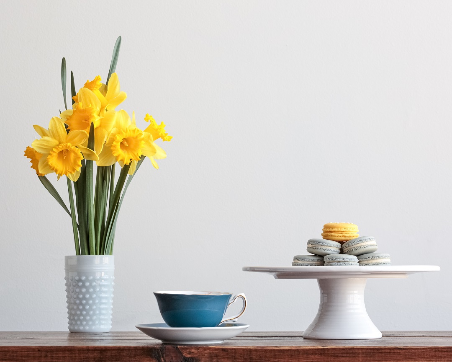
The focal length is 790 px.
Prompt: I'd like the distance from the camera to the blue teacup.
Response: 94.0 cm

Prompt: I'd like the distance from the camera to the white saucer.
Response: 93.0 cm

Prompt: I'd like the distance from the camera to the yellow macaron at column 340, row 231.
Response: 110.7 cm

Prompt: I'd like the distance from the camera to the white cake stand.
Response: 103.2 cm

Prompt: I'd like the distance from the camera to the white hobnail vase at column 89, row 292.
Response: 110.0 cm

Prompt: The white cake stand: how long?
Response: 25.4 cm

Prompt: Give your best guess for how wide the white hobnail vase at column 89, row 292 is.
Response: 6.4 cm

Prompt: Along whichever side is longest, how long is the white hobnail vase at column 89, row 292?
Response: 10.7 cm

